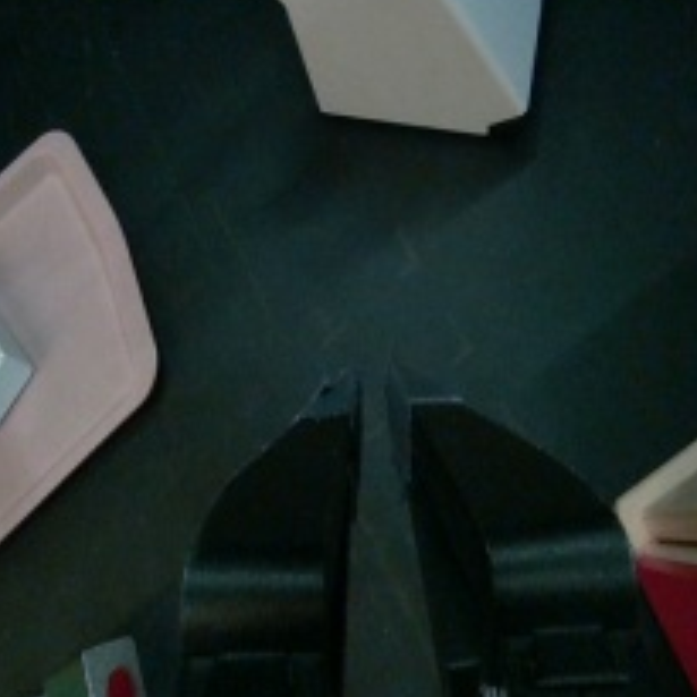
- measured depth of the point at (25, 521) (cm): 26.9
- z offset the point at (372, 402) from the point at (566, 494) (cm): 16.2
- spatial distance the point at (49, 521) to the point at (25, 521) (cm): 1.4
